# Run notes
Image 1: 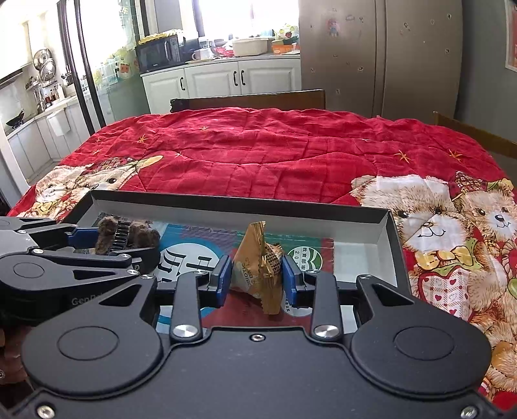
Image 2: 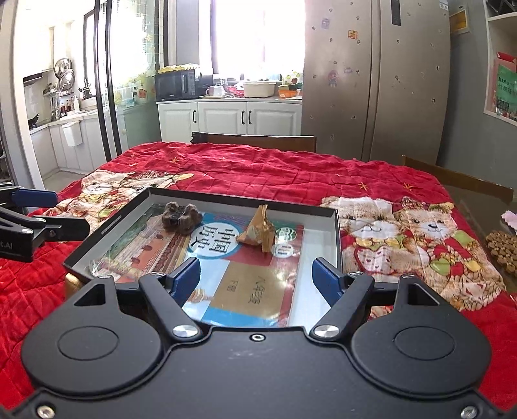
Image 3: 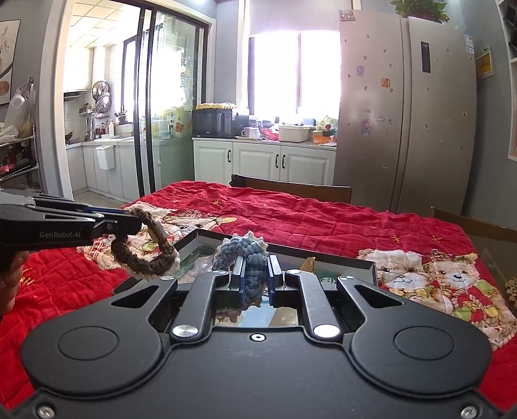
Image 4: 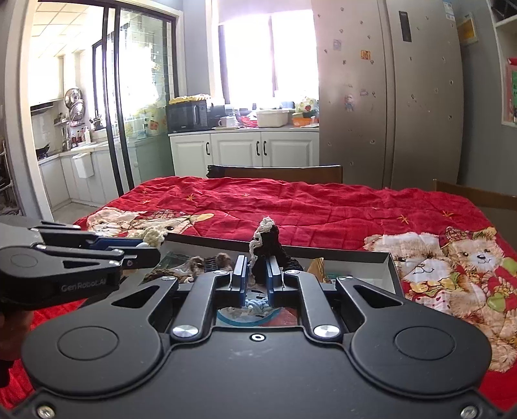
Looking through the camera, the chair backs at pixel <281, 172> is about 31in away.
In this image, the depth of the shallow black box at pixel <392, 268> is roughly 9in.
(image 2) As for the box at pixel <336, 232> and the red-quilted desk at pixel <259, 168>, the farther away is the red-quilted desk.
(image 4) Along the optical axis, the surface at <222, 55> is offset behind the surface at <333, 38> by 42in.
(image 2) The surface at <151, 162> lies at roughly 24in from the camera.
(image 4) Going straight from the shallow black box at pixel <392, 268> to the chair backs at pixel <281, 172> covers 23in.
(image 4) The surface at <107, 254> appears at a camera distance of 6in.
